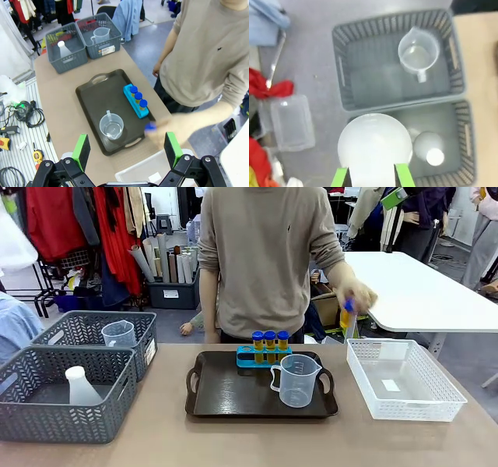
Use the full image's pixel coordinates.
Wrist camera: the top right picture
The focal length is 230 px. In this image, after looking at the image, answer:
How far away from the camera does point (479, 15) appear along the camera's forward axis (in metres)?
0.633

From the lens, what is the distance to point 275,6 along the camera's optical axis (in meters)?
1.364

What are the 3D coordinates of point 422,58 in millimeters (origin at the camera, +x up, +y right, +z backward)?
(91, 126, -572)

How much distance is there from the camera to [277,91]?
1553 mm

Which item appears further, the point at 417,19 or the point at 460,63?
the point at 417,19

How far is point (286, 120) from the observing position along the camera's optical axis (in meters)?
1.567

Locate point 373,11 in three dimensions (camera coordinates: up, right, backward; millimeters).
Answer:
(600, 6, -1609)

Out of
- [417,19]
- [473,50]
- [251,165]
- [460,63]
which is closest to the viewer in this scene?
[460,63]

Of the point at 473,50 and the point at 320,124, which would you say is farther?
the point at 320,124

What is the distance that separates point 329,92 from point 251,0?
0.820 m

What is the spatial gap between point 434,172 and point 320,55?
4.126 ft

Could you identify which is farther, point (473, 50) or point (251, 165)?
point (251, 165)

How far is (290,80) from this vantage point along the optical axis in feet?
5.357

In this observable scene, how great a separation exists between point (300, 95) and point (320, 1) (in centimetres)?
74.4

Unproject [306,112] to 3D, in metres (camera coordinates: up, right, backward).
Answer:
(-0.129, -0.471, -1.561)

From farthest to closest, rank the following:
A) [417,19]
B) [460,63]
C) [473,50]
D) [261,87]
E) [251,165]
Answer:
[261,87]
[251,165]
[473,50]
[417,19]
[460,63]

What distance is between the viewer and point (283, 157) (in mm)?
1598

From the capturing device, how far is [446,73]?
0.636 metres

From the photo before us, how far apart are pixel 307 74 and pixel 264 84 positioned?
1.082 ft

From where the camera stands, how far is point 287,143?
5.117ft

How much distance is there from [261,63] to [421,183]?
5.146ft

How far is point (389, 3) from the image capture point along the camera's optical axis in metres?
1.599

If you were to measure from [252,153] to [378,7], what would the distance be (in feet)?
4.538
